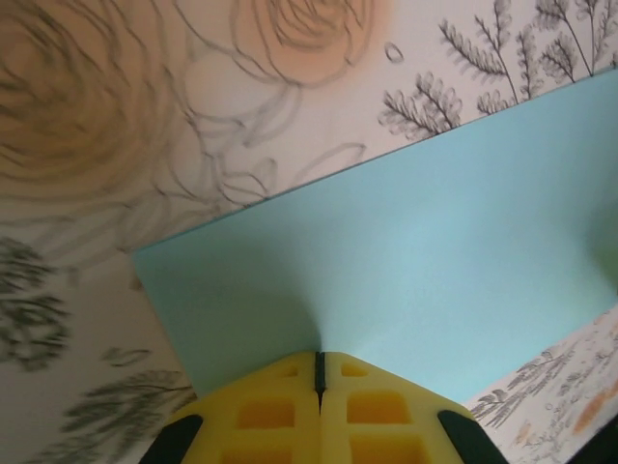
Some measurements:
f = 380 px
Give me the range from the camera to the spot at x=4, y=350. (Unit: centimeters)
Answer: 5.7
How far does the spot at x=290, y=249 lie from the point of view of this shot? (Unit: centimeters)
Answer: 7.7
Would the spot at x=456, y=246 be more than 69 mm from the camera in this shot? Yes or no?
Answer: Yes.
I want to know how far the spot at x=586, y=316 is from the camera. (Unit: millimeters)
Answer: 187
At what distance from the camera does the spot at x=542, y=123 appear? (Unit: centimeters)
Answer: 10.7
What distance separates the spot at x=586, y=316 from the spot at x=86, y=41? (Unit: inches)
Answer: 9.0
